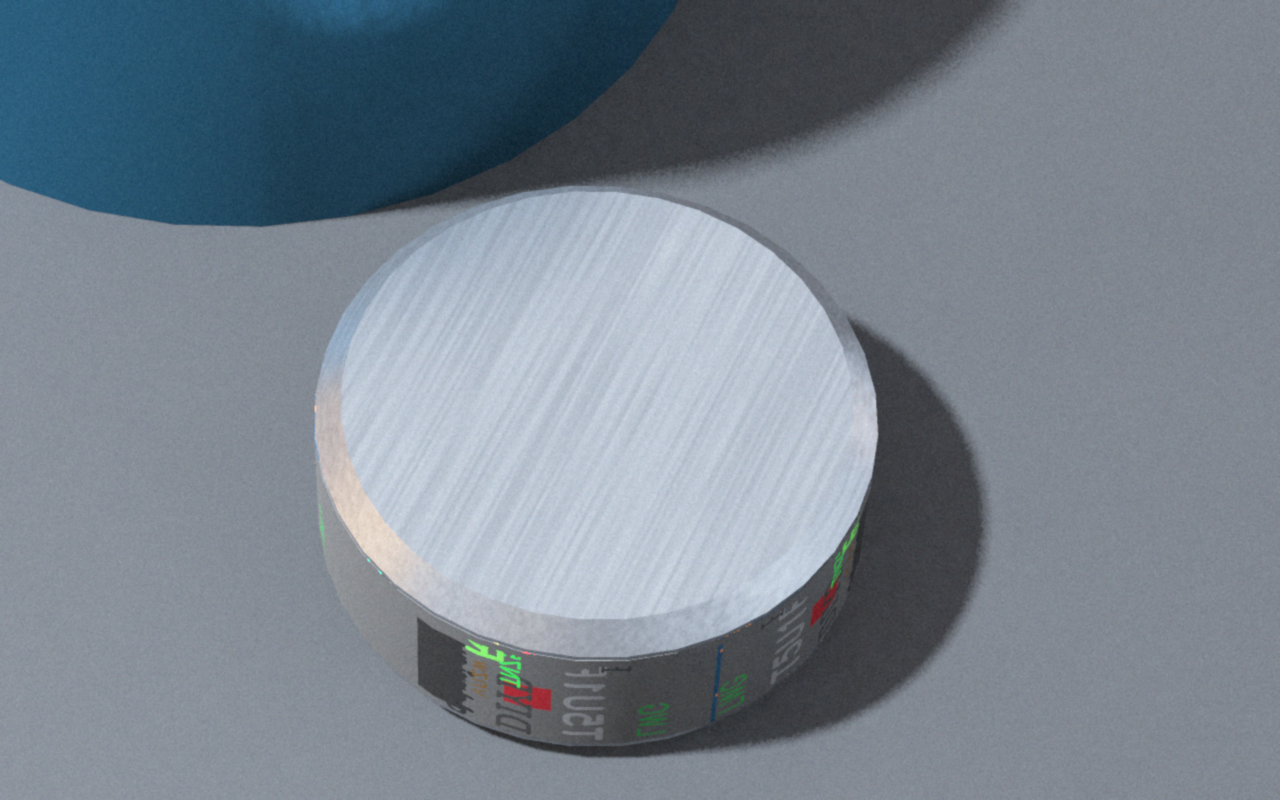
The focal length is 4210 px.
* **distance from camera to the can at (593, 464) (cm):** 63
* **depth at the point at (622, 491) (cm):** 62
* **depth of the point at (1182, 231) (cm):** 70
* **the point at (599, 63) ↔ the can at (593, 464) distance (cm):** 10
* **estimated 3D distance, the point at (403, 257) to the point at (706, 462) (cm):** 6
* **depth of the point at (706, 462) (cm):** 63
